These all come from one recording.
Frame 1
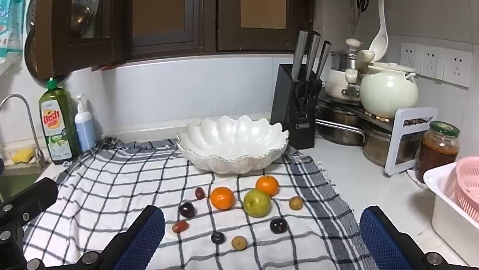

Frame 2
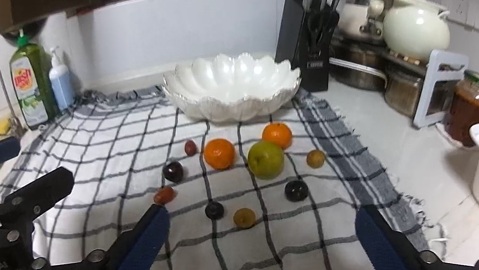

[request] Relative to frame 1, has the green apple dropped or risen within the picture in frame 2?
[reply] risen
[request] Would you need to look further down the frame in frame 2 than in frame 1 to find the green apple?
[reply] no
